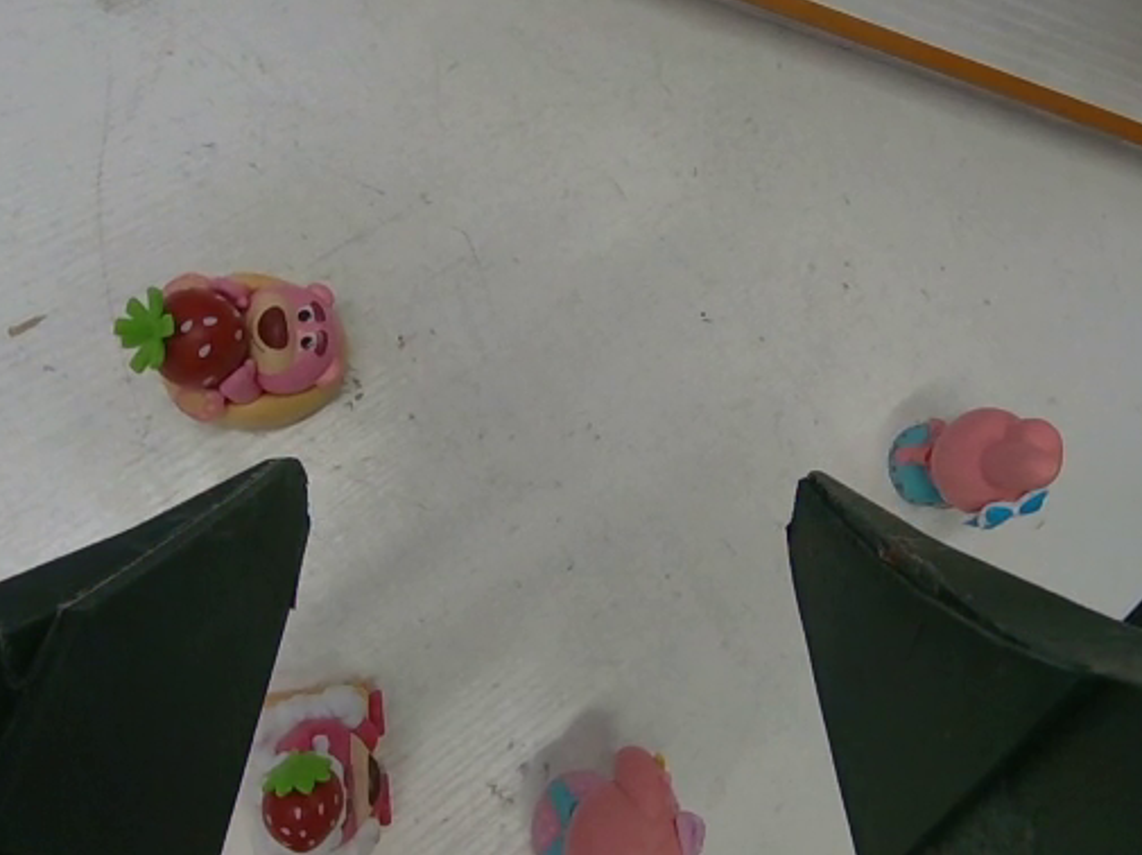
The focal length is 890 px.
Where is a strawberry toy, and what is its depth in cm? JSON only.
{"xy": [299, 788], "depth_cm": 23.1}
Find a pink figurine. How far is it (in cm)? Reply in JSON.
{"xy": [616, 840], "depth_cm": 26.8}
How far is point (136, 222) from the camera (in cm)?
31.8
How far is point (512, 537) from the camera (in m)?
0.330
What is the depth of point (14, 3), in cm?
32.2
